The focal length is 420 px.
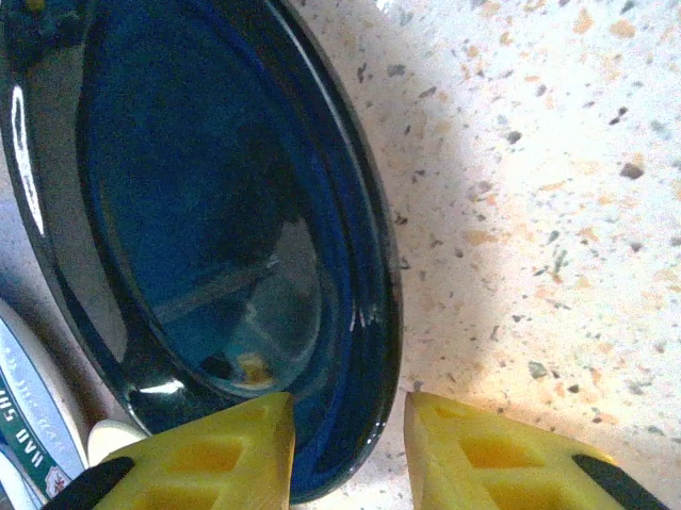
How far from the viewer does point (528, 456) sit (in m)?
0.065

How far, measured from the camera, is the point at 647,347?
66 millimetres

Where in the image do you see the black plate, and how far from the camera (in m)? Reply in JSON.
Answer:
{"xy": [214, 212], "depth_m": 0.103}

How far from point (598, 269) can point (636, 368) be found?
0.059 ft

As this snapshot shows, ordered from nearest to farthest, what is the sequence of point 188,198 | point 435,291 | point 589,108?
1. point 589,108
2. point 435,291
3. point 188,198

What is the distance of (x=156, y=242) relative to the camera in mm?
124

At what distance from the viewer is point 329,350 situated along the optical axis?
88mm

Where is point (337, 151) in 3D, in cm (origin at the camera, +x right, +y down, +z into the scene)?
(0.0, -1.6, 6.4)

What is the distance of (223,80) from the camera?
8.5cm

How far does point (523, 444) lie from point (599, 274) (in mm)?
30

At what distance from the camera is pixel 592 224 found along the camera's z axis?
0.065m

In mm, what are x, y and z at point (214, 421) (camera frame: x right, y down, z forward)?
(-23, 30, 75)

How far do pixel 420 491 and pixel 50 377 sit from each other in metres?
0.205

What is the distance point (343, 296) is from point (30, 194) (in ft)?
0.406

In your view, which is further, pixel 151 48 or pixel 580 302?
pixel 151 48

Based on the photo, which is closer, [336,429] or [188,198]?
[336,429]

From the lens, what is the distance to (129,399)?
0.146 m

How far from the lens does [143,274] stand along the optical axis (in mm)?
134
